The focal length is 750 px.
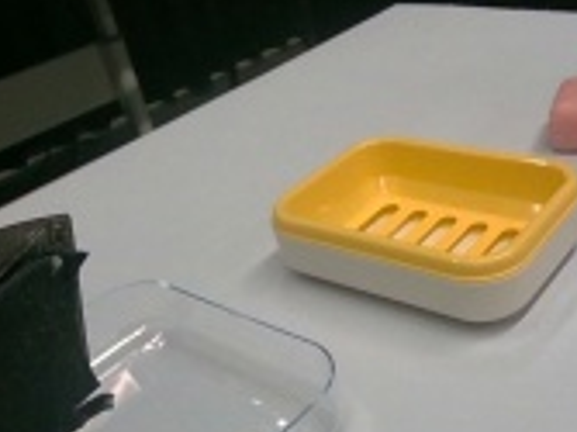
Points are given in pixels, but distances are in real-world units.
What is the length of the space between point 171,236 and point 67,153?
160.6 centimetres

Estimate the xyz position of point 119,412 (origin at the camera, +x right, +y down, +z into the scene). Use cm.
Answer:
(-6.8, 8.0, 31.5)

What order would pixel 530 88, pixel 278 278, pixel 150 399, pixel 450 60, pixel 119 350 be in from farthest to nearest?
1. pixel 450 60
2. pixel 530 88
3. pixel 278 278
4. pixel 119 350
5. pixel 150 399

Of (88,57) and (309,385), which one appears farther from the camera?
(88,57)

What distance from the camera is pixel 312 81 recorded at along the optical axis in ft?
2.02

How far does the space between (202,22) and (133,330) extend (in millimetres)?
1820

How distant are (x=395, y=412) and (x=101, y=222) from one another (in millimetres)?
256

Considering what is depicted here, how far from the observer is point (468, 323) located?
1.018 feet

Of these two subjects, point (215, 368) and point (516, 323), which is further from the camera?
point (215, 368)

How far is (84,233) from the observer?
18.27 inches

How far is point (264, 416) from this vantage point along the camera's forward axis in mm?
293

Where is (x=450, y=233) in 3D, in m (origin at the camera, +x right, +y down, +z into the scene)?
(0.078, 0.008, 0.353)

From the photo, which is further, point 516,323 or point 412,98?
point 412,98

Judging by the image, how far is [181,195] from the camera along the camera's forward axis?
1.582 ft

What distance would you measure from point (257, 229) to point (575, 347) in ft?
0.64

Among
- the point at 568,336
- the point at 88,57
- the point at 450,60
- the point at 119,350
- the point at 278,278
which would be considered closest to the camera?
the point at 568,336

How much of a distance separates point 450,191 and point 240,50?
1.84m

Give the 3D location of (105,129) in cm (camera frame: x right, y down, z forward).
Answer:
(-46.1, -22.1, 199.5)

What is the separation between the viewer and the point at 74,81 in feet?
6.18

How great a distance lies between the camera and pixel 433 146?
14.93 inches

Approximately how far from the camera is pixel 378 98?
1.806 ft

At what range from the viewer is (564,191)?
31.4 centimetres

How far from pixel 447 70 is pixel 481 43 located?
0.06 metres
